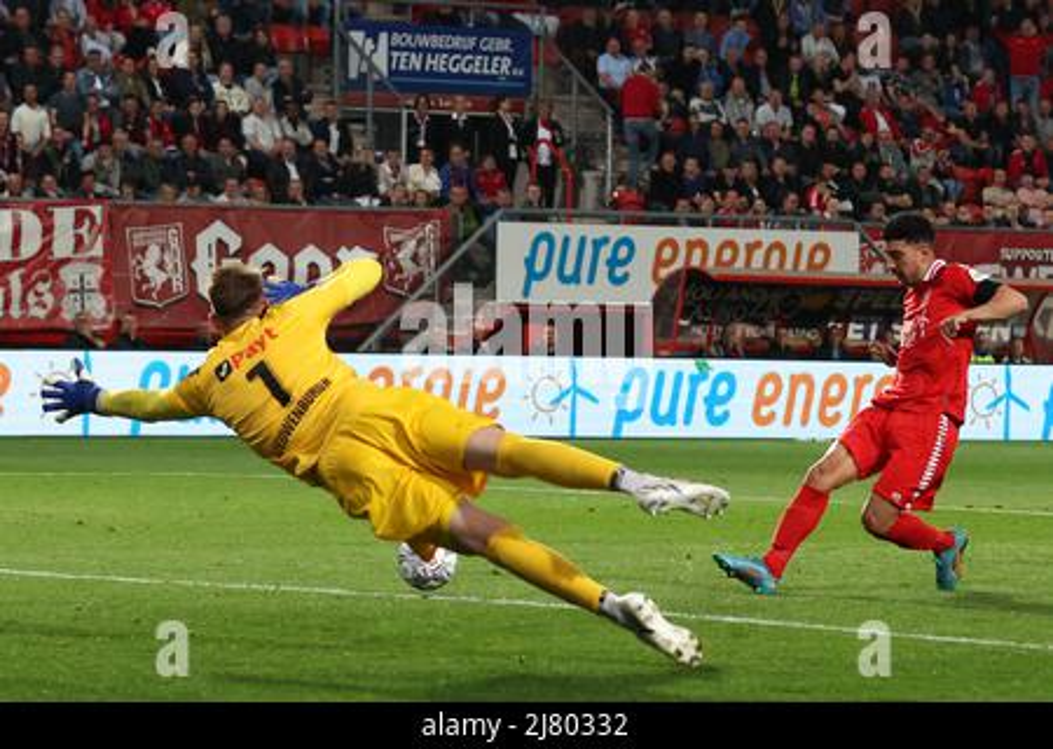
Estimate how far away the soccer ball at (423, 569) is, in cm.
1121.1
